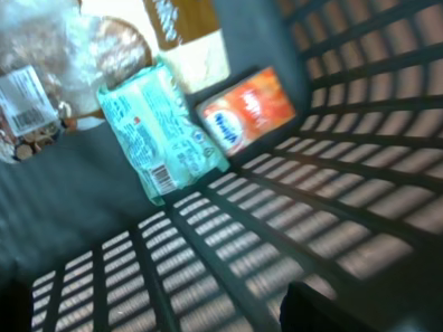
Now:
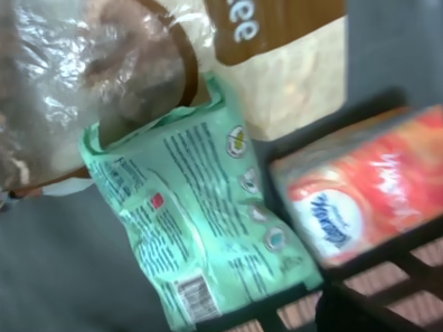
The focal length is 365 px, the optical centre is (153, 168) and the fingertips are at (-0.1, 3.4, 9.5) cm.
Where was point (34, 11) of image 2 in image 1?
[76, 31]
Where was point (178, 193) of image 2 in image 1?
[147, 116]
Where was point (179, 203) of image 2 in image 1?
[148, 121]
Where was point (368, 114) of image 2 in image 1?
[241, 78]
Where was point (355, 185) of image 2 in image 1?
[234, 107]
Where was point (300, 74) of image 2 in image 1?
[202, 56]
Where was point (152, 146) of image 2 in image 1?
[133, 88]
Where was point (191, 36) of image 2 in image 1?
[146, 38]
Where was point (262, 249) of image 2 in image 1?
[192, 143]
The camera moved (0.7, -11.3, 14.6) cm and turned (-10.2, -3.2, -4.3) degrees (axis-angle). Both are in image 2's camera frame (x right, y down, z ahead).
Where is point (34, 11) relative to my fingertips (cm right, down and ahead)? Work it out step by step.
Same point in image 1: (76, 31)
Lens distortion: small
Without the rotation = (76, 31) rotated by (10.2, 3.2, 4.3) degrees = (105, -53)
Disparity in x = 105 - 34 = 71 px
Pixels from centre = 105 - 153 = -48 px
Depth = (focal length * move right - pixels from centre * move ahead) / disparity = (365 * 0.7 - (-48) * 14.6) / 71 = (255.5 - (-700.8)) / 71 = 956.3 / 71 = 13.5 cm
Right of the camera = (x - centre x) * depth / focal length = (34 - 153) * 13.5 / 365 = -4.4 cm
Down from the camera = (y - centre y) * depth / focal length = (11 - 168) * 13.5 / 365 = -5.8 cm
Offset = (right, down, depth) - fingertips = (-4.4, -5.8, 13.5) - (-0.1, 3.4, 9.5) = (-4.3, -9.2, 4.0) cm
Would closing now pinch that exact spot? no
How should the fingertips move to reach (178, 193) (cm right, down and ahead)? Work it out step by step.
Same point in image 1: (147, 116)
Lens distortion: small
Without the rotation = (147, 116) rotated by (10.2, 3.2, 4.3) degrees = (174, 48)
Disparity in y = 48 - 193 = -145 px
Pixels from centre = 48 - 168 = -120 px
Depth = (focal length * move down - pixels from centre * move ahead) / disparity = (365 * (-11.3) - (-120) * 14.6) / (-145) = (-4124.5 - (-1752)) / (-145) = -2372.5 / (-145) = 16.4 cm
Right of the camera = (x - centre x) * depth / focal length = (178 - 153) * 16.4 / 365 = 1.1 cm
Down from the camera = (y - centre y) * depth / focal length = (193 - 168) * 16.4 / 365 = 1.1 cm
Offset = (right, down, depth) - fingertips = (1.1, 1.1, 16.4) - (-0.1, 3.4, 9.5) = (1.2, -2.3, 6.9) cm
Would closing now pinch that exact spot? no
